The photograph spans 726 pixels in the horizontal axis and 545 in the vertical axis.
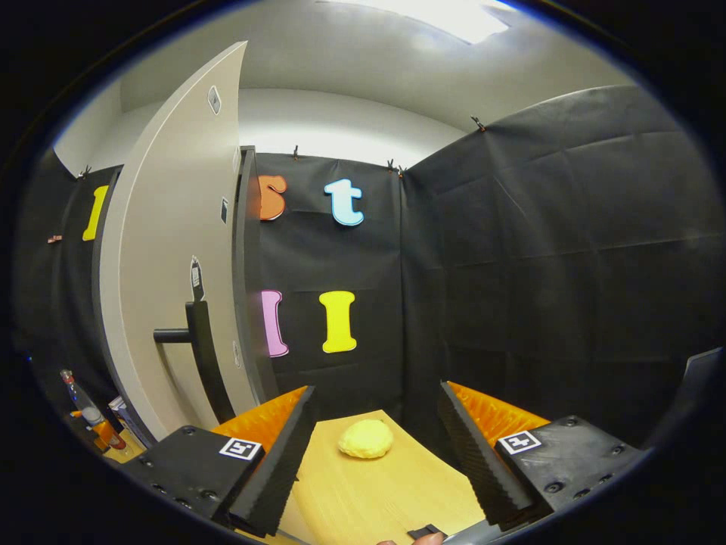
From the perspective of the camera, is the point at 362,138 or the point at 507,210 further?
the point at 362,138

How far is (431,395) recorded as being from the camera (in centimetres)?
83.8

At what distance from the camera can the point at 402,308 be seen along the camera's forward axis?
1050 mm

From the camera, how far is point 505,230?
583mm

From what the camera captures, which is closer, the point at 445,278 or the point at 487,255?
the point at 487,255

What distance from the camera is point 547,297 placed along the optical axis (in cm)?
46.2

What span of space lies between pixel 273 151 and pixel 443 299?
1.060 m

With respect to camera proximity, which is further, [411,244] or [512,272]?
[411,244]

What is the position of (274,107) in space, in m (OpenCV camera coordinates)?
(-0.511, -1.065, 1.009)

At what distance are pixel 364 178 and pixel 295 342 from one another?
866mm

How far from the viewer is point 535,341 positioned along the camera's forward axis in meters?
0.481

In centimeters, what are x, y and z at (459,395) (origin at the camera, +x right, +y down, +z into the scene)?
(5.3, 7.8, 11.2)

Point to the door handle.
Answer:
(198, 356)

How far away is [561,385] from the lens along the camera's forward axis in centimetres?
38.2

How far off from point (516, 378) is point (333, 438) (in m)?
0.589

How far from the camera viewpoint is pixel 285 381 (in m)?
0.832

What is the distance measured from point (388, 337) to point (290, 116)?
1419mm

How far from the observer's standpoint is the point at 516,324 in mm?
542
